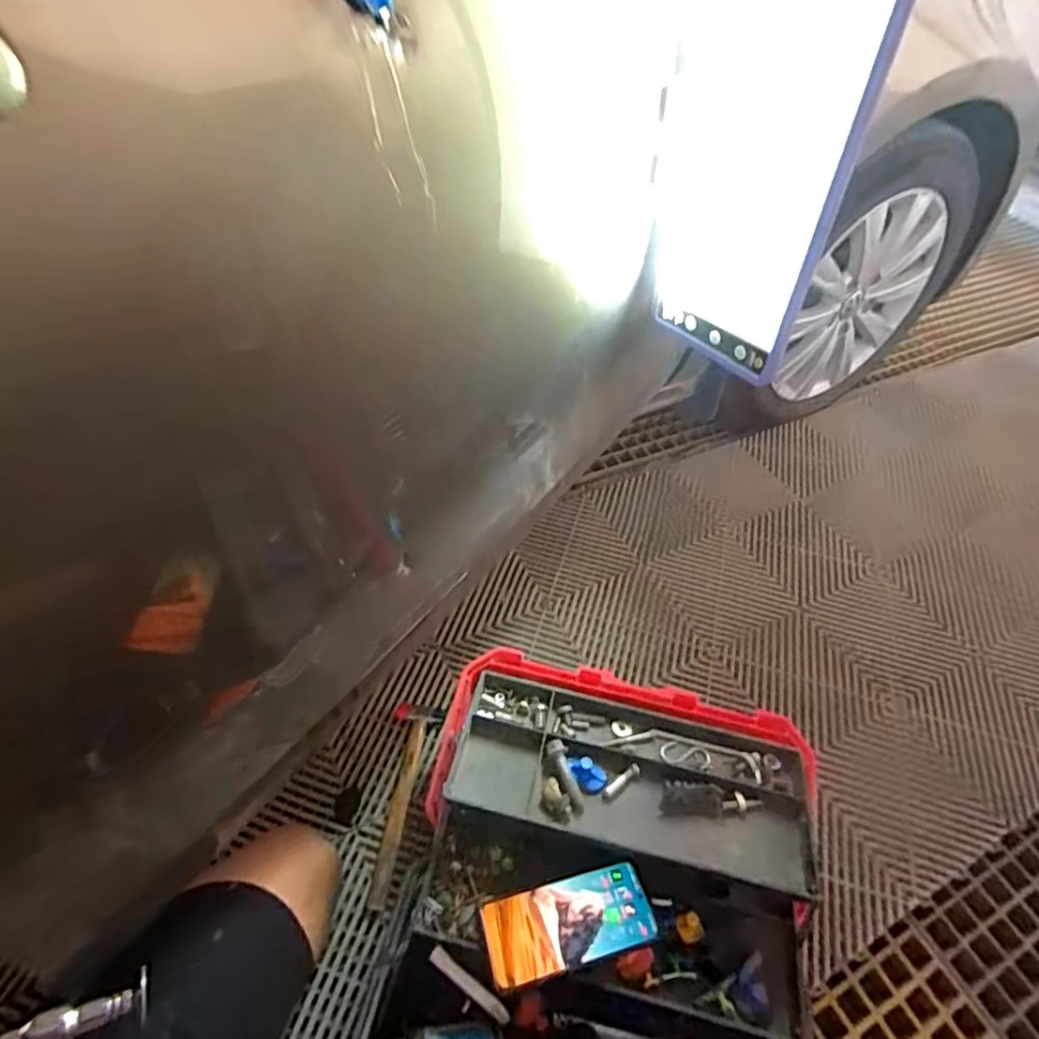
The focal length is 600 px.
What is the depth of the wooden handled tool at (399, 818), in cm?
79.7
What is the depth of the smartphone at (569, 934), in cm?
57.0
